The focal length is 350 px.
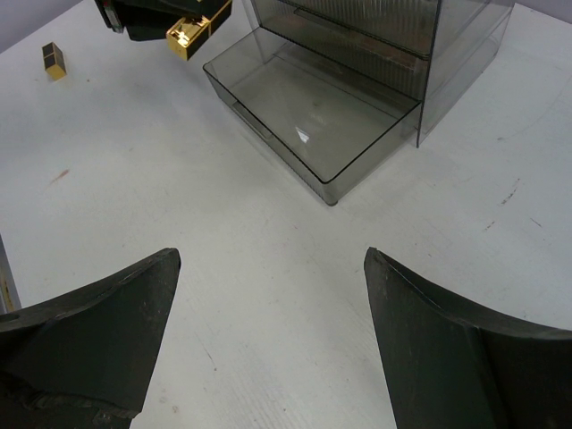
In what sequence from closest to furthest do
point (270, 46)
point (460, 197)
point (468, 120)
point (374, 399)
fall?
1. point (374, 399)
2. point (460, 197)
3. point (468, 120)
4. point (270, 46)

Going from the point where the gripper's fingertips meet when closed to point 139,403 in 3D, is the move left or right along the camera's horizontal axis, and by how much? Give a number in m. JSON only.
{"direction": "left", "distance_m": 0.041}

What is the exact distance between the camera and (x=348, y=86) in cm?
42.9

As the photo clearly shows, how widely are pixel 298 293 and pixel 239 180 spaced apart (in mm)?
153

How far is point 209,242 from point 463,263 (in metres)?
0.251

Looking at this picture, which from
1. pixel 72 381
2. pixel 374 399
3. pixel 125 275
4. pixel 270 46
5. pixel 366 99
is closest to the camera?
pixel 72 381

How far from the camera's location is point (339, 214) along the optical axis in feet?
1.183

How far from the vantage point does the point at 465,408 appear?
71 millimetres

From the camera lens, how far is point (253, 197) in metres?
0.393

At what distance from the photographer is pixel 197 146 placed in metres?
0.448

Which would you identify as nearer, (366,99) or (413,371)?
(413,371)

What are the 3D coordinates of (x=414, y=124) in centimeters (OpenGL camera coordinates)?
(13.1, 9.8, -35.8)

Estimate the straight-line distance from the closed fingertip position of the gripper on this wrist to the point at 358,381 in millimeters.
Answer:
193

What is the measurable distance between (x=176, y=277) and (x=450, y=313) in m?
0.110

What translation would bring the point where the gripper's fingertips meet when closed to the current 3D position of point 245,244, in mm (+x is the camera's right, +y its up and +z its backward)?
(-37, -9, -220)

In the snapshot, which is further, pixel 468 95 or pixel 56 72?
pixel 56 72

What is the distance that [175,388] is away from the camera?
318mm

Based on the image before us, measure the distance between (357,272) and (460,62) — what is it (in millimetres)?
221

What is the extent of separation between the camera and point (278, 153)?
0.403 meters

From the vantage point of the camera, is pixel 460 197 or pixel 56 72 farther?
pixel 56 72

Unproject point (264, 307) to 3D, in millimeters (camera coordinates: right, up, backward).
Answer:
(-21, -84, -334)

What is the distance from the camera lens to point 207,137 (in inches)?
17.78

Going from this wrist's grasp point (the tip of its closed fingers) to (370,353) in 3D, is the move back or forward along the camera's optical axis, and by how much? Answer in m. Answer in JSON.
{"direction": "forward", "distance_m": 0.146}

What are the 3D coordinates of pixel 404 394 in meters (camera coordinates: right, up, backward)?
(0.035, -0.052, -0.103)

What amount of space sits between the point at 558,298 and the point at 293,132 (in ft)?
1.002

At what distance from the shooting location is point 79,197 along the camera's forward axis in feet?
1.495

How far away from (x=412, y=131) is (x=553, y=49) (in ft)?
0.648
